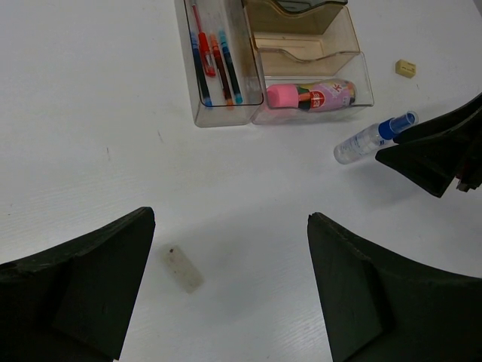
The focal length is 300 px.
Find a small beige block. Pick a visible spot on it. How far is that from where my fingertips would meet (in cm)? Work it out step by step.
Where the fingertips would meet: at (228, 216), depth ≈ 14.9 cm
Small beige block: at (404, 68), depth ≈ 50.9 cm
Ahead = object depth − fingertip depth = 50.9 − 14.9 = 36.0 cm
Right of the fingertips ≈ 29.0 cm
Down from the fingertips ≈ -21.7 cm
Straight-line distance = √(ahead² + right² + down²) = √(36.0² + 29.0² + (-21.7)²) = 51.1 cm
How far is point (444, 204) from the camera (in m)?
0.48
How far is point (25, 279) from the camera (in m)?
0.06
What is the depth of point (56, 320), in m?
0.07
